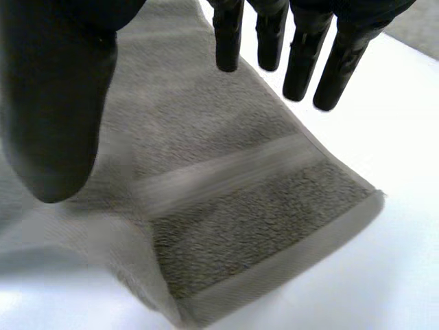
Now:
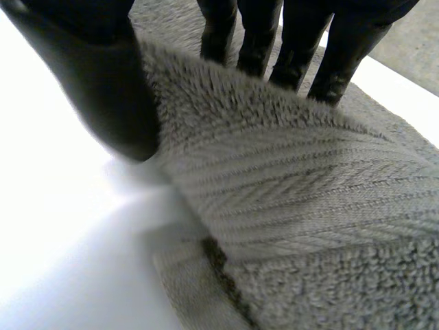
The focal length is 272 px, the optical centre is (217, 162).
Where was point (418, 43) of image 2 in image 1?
out of view
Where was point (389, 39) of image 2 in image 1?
out of view
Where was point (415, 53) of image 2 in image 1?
out of view
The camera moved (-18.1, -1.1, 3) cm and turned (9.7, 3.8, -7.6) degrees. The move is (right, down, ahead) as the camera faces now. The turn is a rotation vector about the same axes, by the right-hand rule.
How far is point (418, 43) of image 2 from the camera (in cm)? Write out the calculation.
Same point in image 1: out of view, so can't triangulate
Depth ≈ 55.5 cm
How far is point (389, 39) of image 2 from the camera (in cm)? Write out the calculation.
Same point in image 1: out of view, so can't triangulate
Depth ≈ 58.6 cm
